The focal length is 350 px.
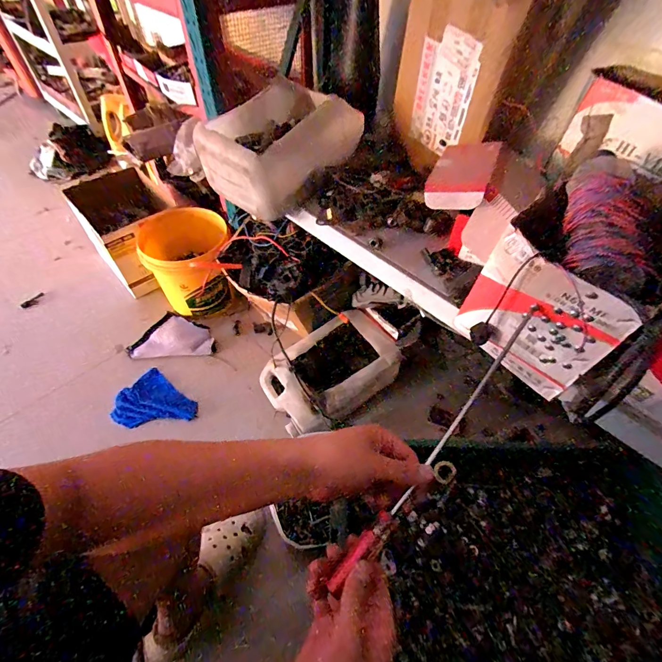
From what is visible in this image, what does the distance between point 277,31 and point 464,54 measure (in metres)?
0.488

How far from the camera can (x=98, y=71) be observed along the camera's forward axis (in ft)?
5.561

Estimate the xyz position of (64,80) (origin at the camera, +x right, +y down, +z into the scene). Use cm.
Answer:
(-126.6, -118.8, 167.3)

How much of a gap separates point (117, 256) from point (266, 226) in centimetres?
49.6

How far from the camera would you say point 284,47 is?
86.4 centimetres

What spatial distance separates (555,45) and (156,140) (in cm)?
108.9

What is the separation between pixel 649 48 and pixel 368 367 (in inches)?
30.06

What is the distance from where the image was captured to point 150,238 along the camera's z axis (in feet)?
3.438

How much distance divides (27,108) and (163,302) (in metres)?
1.518

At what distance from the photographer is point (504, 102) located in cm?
62.1

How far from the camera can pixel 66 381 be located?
0.989 meters

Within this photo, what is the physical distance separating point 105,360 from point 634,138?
1278mm

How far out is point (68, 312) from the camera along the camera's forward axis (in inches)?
45.40

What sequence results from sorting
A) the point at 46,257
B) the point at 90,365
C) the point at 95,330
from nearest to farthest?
the point at 90,365 < the point at 95,330 < the point at 46,257

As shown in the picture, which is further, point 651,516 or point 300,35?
point 300,35

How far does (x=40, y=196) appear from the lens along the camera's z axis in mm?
1527

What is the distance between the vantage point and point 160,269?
97.4 centimetres

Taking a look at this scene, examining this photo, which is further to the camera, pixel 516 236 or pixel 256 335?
pixel 256 335

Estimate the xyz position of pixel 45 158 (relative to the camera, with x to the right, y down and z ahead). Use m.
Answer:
(-1.244, -0.754, 1.538)

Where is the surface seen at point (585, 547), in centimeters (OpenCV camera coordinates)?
(42.3, 35.9, 58.5)

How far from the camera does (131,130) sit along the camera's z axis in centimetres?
113.8

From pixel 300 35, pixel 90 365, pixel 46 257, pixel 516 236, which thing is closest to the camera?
pixel 516 236

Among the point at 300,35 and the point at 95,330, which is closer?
the point at 300,35
